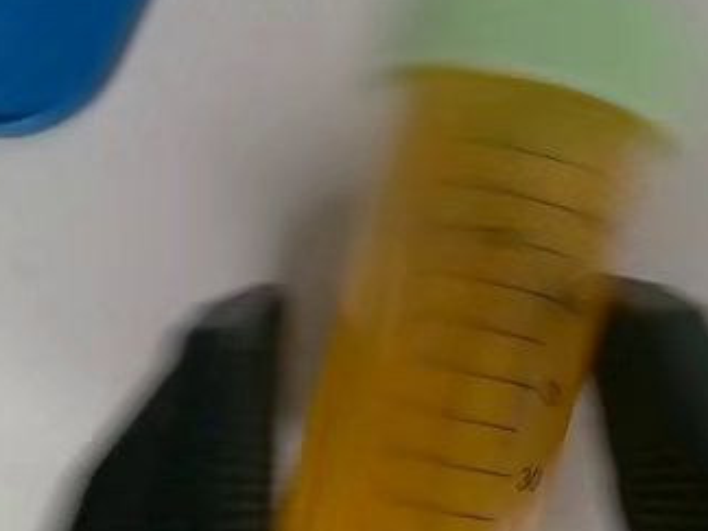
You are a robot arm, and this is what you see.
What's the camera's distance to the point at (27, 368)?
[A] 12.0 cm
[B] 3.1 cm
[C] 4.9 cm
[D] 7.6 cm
A
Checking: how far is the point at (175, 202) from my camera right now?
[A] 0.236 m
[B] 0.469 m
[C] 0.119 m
C
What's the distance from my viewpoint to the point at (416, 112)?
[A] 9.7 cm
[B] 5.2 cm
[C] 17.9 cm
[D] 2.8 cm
A
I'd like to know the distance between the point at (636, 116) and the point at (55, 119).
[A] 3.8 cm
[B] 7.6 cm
B
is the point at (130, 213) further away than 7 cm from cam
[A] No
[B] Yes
B
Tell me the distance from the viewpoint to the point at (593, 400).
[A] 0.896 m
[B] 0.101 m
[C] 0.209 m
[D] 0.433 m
B
